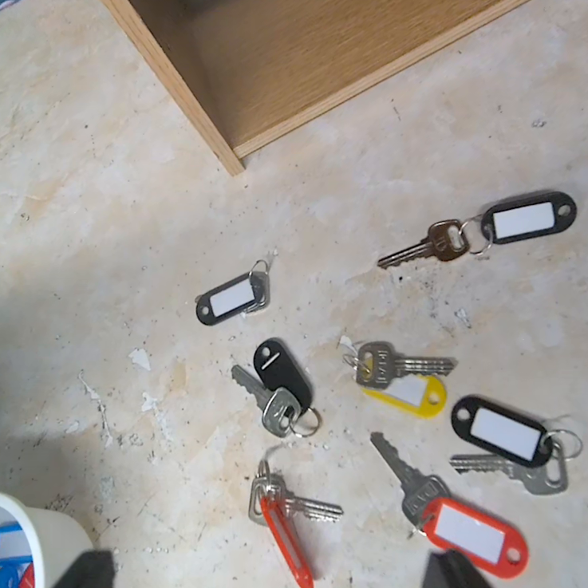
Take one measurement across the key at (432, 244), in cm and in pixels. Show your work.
Actual size ≈ 4.9 cm
Edge pixels: (382, 257), (465, 236)
Size in the image = √((465 − 382)² + (257 − 236)²) = 86 px
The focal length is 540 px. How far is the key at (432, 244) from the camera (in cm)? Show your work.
Distance from the camera = focal length × actual size ÷ size in the image = 540 × 4.9 ÷ 86 = 30.8 cm
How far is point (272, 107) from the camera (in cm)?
37.9
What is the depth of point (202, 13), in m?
0.439
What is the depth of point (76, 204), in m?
0.435
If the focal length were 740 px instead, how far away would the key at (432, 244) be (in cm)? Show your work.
Distance from the camera = focal length × actual size ÷ size in the image = 740 × 4.9 ÷ 86 = 42.2 cm
